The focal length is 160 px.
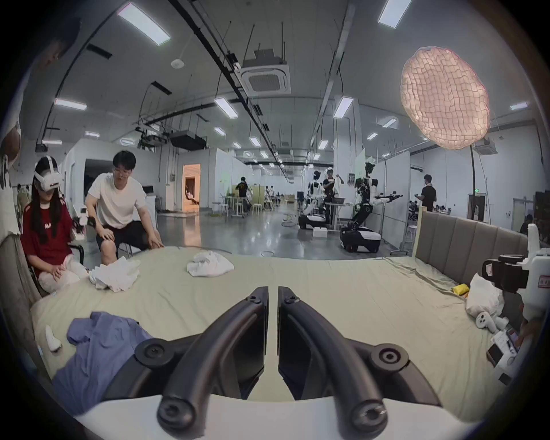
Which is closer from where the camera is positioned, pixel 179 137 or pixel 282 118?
pixel 179 137

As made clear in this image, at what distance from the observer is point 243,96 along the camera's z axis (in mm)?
3844

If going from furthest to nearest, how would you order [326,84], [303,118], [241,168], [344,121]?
[241,168] > [303,118] > [344,121] > [326,84]

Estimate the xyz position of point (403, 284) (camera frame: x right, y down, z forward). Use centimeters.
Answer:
(64.3, 32.1, 60.5)

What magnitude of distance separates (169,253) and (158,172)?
23.996ft

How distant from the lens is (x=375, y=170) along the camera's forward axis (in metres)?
3.365

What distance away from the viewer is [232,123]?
6.156 meters

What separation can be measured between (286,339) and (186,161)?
7909 millimetres

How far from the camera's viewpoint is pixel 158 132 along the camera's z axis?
4813 mm

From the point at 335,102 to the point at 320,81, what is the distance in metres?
1.276

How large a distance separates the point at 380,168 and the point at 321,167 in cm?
375.8

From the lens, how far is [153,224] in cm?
212.5

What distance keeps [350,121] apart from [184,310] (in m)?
6.985

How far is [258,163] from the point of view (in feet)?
22.366

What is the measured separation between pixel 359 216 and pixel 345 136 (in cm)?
431.6

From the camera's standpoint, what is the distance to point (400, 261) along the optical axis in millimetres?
859

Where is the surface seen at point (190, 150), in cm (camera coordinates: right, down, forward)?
(-383.7, -318.4, 630.9)

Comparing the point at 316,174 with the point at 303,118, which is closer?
the point at 316,174

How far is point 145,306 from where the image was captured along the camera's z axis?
397 mm

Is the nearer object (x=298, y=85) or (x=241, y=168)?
(x=298, y=85)

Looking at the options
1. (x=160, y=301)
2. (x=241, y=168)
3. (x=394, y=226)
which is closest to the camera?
(x=160, y=301)

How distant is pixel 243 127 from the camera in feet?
21.160

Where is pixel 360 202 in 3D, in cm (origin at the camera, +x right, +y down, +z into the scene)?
(151.0, -32.6, 260.9)
